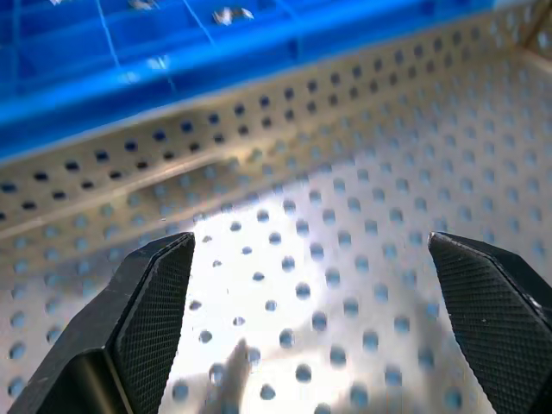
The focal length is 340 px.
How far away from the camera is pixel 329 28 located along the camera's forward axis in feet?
0.59

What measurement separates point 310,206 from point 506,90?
0.16 metres

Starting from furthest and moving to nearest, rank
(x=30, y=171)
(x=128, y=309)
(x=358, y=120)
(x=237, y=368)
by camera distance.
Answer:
(x=358, y=120)
(x=30, y=171)
(x=237, y=368)
(x=128, y=309)

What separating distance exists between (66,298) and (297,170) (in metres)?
0.13

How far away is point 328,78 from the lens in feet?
0.65

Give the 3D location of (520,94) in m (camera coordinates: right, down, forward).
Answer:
(0.161, -0.073, 0.216)

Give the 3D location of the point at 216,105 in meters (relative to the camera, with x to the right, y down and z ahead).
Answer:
(-0.030, -0.054, 0.181)

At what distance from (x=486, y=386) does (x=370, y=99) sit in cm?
18.3

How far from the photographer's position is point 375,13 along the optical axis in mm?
184

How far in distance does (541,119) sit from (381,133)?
3.82 inches

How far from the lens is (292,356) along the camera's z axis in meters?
0.13

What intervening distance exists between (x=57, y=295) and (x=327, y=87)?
180 mm

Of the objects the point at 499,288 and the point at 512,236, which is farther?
the point at 512,236

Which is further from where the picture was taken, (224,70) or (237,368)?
(224,70)

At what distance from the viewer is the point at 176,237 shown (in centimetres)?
9.4

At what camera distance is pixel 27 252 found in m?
0.17

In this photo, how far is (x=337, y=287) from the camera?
0.15m

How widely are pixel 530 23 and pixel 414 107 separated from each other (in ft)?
0.37

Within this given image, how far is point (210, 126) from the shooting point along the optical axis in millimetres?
188

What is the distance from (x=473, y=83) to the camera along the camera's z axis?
0.23m

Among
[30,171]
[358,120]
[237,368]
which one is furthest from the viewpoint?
[358,120]

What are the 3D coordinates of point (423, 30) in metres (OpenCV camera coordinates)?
(0.092, -0.107, 0.203)

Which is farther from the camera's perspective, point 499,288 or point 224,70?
point 224,70
